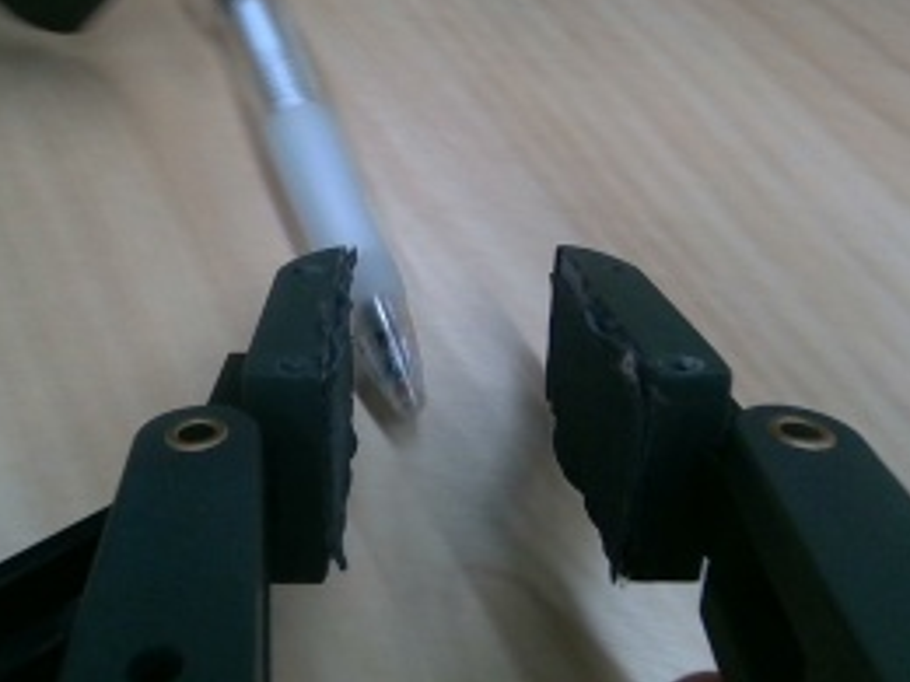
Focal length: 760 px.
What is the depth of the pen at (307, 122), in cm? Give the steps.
Real size ~ 1.3 cm
Endpoints: (263, 141), (331, 113)
Apparent size = sqrt((331 - 263)**2 + (141 - 113)**2) = 74 px
Distance = focal length * real size / apparent size = 760 * 1.3 / 74 = 13.4 cm
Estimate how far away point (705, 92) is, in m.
0.144
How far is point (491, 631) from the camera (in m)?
0.095
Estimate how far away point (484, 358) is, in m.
0.114
